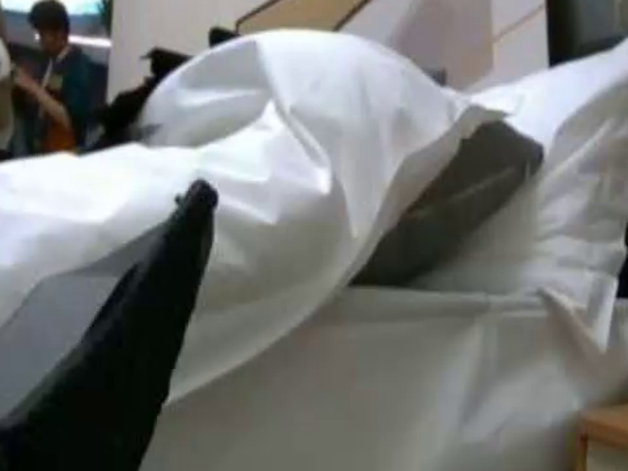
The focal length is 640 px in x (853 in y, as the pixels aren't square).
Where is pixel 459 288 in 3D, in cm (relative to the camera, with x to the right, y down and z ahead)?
(16.1, 4.4, 69.0)

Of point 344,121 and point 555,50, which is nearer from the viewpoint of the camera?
point 344,121

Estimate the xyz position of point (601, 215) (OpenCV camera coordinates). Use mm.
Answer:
(341, -18, 712)

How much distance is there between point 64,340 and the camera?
9.1cm

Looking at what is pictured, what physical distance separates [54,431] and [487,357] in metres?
0.541

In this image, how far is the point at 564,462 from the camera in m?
0.604

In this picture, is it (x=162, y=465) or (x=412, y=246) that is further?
(x=412, y=246)

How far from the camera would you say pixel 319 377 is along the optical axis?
1.645 ft

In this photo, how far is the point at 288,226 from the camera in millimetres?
463

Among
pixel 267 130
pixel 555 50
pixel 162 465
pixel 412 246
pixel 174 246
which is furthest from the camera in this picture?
pixel 555 50

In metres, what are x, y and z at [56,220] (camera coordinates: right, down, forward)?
(-0.146, -0.007, 0.405)

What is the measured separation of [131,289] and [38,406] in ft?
0.069

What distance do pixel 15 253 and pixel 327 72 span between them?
0.963ft

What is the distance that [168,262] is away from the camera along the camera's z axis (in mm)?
108

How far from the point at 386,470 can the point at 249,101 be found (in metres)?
0.285

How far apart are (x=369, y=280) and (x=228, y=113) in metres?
0.185

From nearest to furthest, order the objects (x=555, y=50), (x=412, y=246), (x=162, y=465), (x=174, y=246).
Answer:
(x=174, y=246), (x=162, y=465), (x=412, y=246), (x=555, y=50)

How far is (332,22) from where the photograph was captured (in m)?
1.580

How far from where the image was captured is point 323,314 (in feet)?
1.669

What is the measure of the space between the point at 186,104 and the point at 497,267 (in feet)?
1.152

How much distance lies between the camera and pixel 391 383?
53.5 centimetres

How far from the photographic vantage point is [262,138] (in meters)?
0.526
